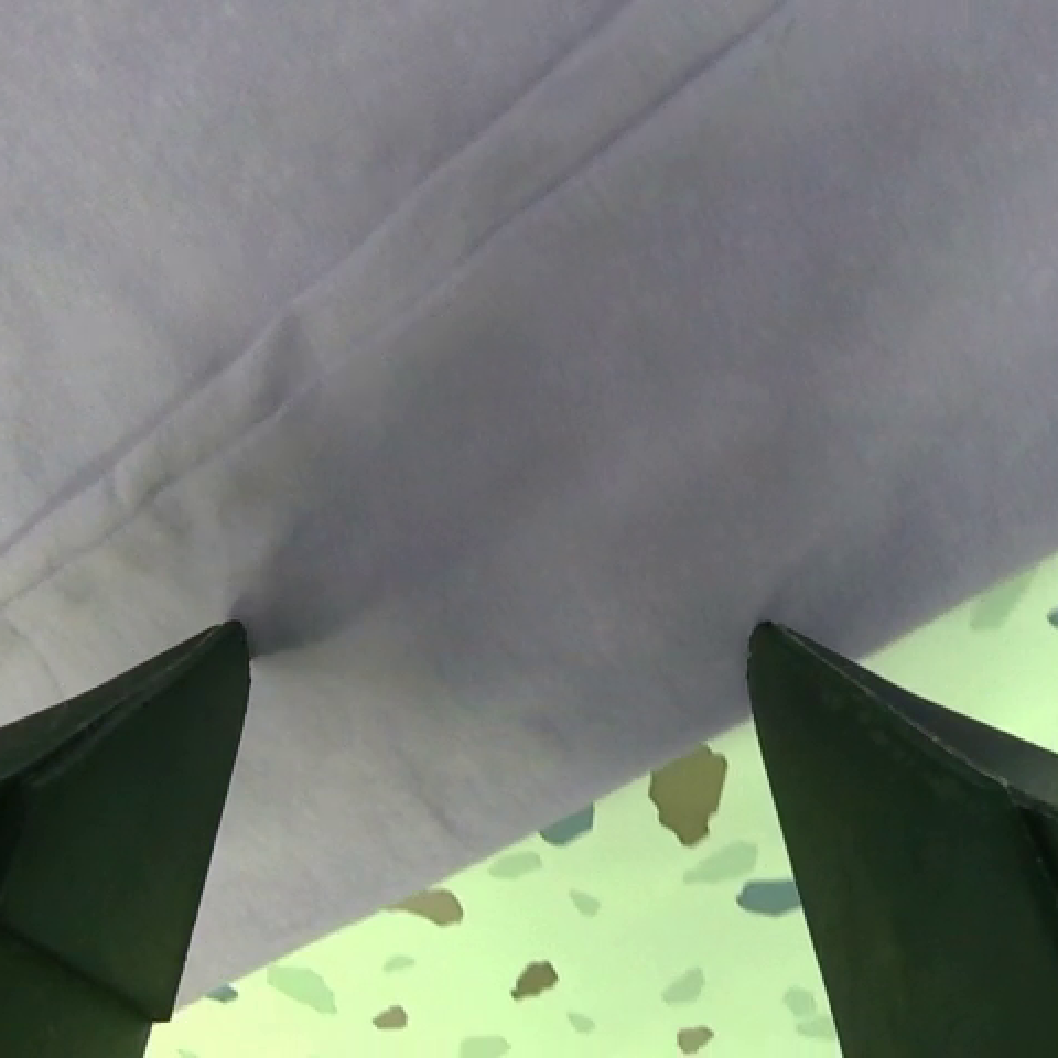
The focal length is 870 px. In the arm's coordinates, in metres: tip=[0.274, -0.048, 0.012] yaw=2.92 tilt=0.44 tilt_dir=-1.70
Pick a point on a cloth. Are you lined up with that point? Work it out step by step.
Cloth: at (499, 351)
Spot straight below the gripper: (498, 630)
Offset right in the picture ≈ 0.001 m
Offset up in the picture ≈ 0.050 m
Picture right, in the arm's axes = (cos(yaw), sin(yaw)) = (cos(2.92), sin(2.92)) = (-0.976, 0.220)
Picture up, in the arm's axes = (-sin(yaw), cos(yaw)) = (-0.220, -0.976)
Move = offset right · picture right + offset up · picture up = 0.001 · (-0.976, 0.220) + 0.050 · (-0.220, -0.976) = (-0.012, -0.049) m
Goal = tip + move = (0.274, -0.048) + (-0.012, -0.049) = (0.262, -0.097) m
Length of the move = √((-0.012)² + (-0.049)²) = 0.050 m
Lined up (within 0.02 m)? 0.050 ≥ 0.02, so no
